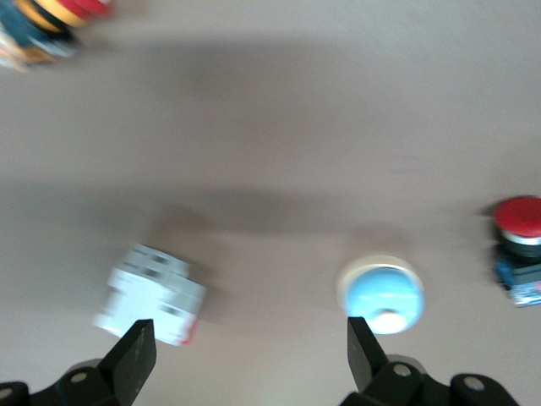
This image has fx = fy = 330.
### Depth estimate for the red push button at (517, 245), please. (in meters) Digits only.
0.225

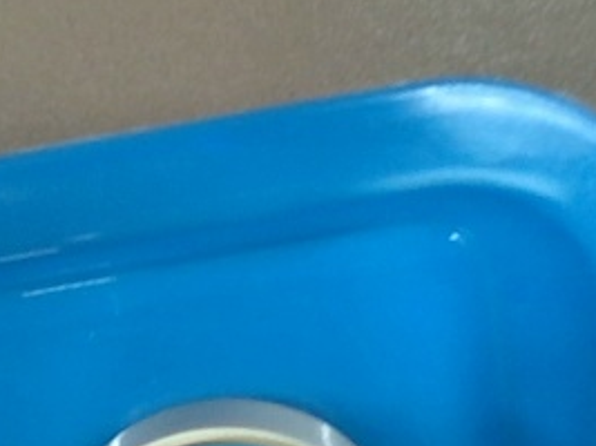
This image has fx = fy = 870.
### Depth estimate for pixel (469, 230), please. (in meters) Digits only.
0.145

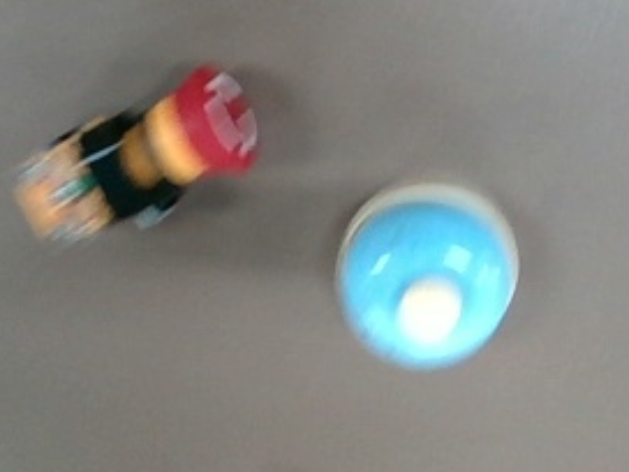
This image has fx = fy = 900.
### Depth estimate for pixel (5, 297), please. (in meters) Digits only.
0.357

